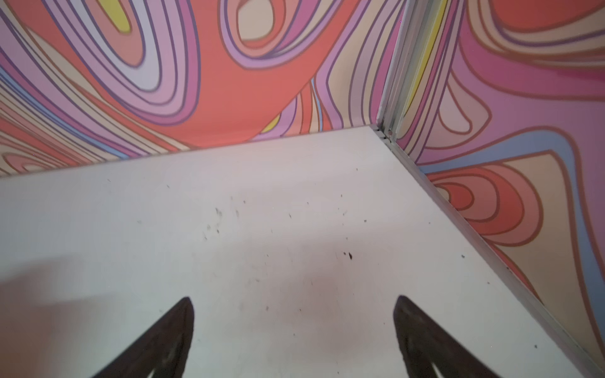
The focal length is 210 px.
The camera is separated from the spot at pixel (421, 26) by 0.351 m.
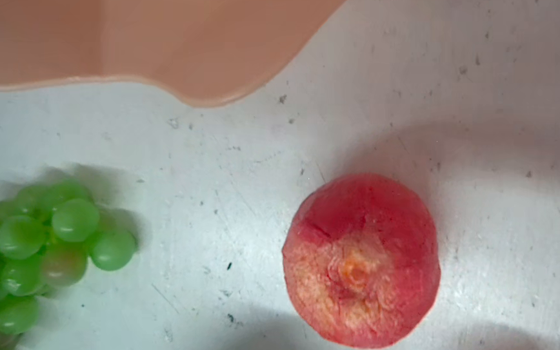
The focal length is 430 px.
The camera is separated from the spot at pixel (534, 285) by 0.162 m.
